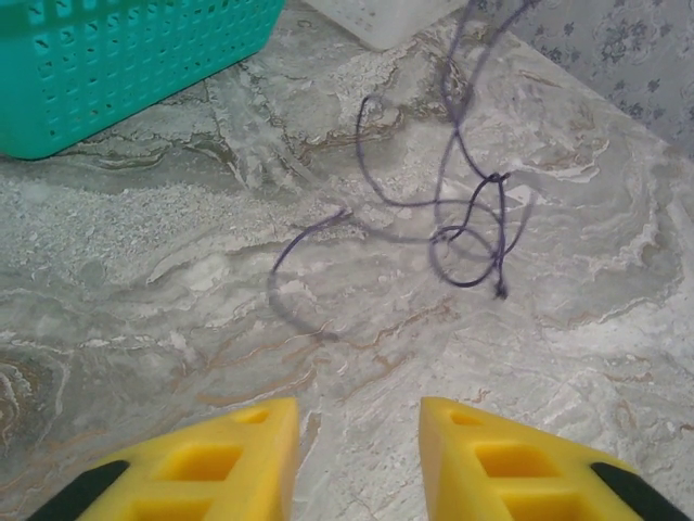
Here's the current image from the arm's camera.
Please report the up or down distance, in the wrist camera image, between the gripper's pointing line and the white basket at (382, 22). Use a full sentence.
The vertical component of the white basket at (382, 22)'s offset from the gripper axis, in the wrist image, is 3.9 in up.
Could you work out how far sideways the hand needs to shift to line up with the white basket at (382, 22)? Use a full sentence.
The TCP must translate sideways to align with the white basket at (382, 22), by 0.7 in to the right.
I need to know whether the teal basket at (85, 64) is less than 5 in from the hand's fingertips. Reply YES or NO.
NO.
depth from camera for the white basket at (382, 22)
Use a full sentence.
The distance from the camera to the white basket at (382, 22) is 13.2 in.
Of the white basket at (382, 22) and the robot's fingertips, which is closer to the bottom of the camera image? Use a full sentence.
The robot's fingertips are closer to the bottom edge than the white basket at (382, 22).
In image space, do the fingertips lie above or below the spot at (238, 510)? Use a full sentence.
In the image, the fingertips are above the spot at (238, 510).
